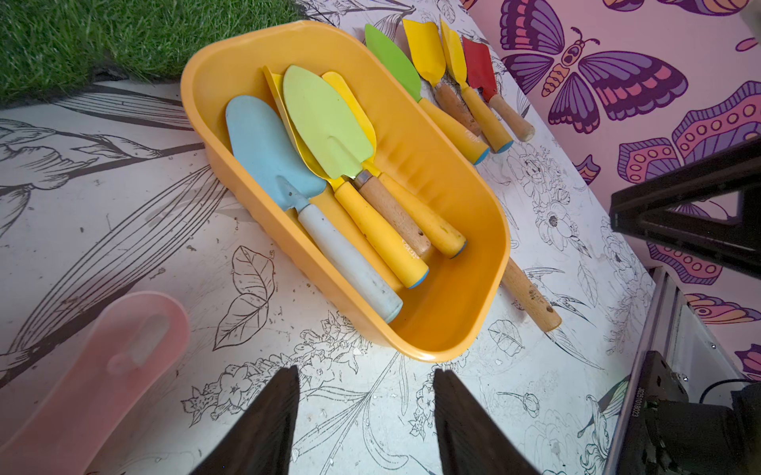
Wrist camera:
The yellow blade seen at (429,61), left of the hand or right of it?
right
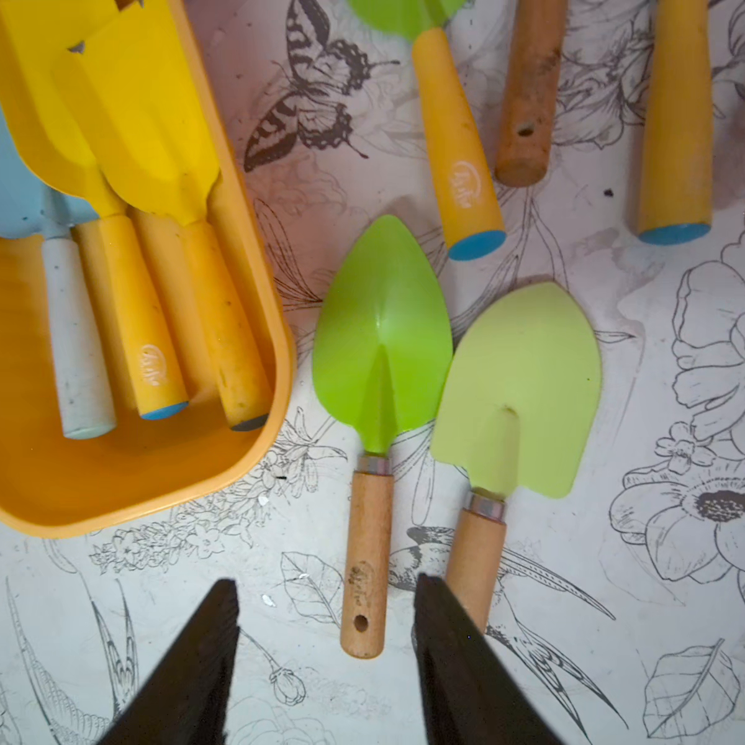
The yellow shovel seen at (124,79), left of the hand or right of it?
left
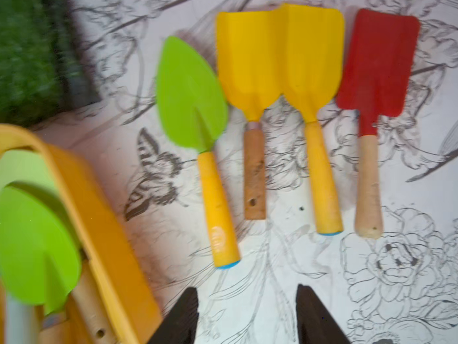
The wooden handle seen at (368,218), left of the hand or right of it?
right
